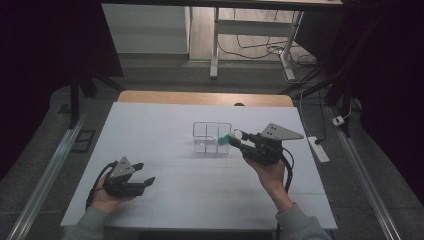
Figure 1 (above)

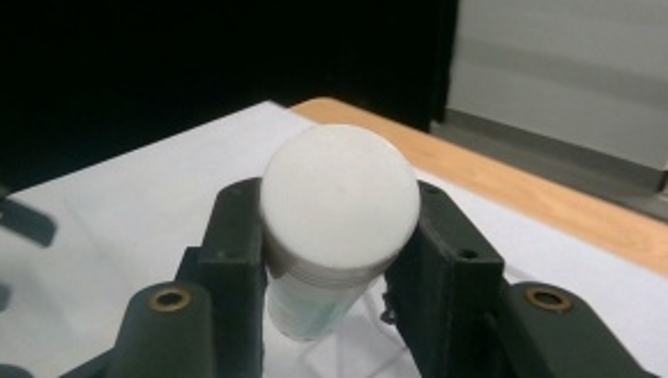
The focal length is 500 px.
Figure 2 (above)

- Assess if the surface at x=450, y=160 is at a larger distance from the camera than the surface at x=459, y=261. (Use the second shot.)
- Yes.
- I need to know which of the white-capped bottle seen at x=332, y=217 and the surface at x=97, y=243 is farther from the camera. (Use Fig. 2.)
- The surface at x=97, y=243.
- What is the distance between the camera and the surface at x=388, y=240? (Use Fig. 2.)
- Around 0.083 metres.
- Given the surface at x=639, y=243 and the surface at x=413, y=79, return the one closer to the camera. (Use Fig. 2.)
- The surface at x=639, y=243.
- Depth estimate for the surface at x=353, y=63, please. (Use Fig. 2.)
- Around 1.367 metres.
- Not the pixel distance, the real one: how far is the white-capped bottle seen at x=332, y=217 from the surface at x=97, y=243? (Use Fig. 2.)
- Around 0.415 metres.
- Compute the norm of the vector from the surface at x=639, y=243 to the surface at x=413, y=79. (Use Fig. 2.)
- Around 1.143 metres.
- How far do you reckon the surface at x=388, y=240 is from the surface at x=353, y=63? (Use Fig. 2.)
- Around 1.331 metres.
